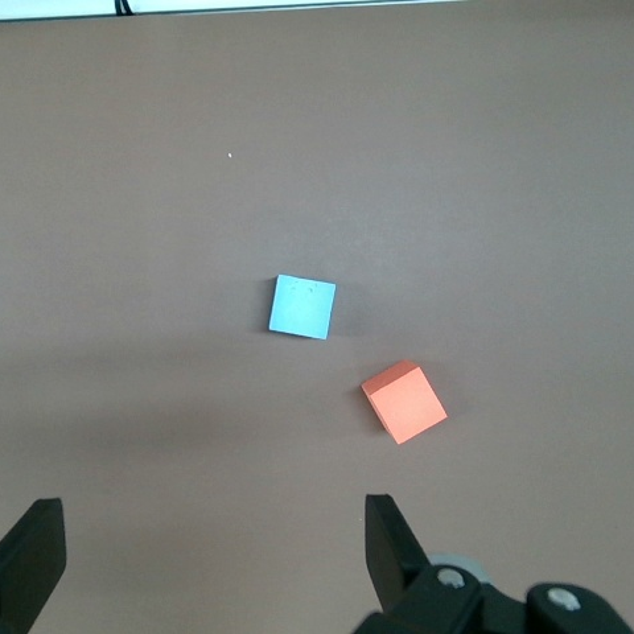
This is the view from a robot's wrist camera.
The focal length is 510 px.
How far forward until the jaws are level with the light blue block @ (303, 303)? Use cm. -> That'd be 37.8 cm.
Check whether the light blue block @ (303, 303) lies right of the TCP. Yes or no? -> Yes
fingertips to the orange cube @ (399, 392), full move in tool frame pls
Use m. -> Go 0.173 m to the right, 0.061 m down and 0.368 m forward.
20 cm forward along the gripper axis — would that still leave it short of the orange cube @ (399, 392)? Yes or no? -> Yes
